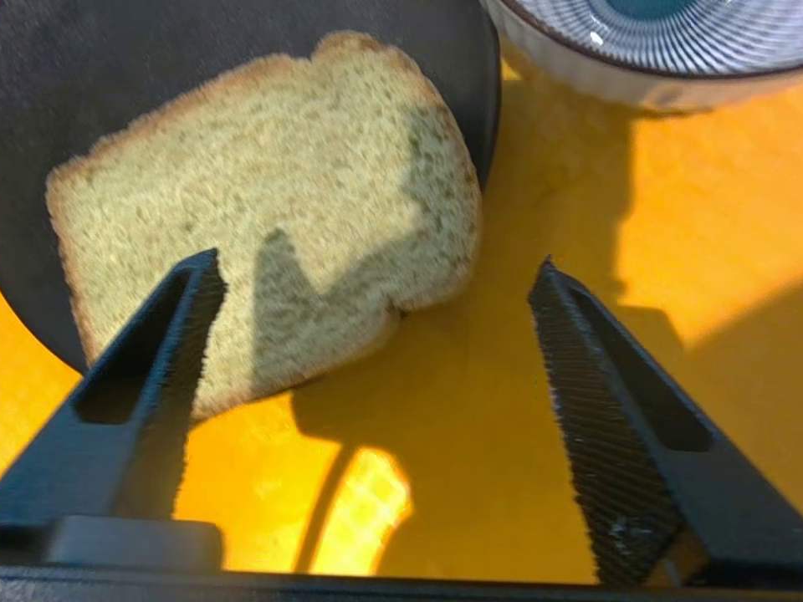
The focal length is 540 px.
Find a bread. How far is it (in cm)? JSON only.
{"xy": [299, 168], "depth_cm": 16.1}
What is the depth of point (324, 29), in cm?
17.8
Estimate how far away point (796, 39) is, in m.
0.138
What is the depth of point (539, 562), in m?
0.168
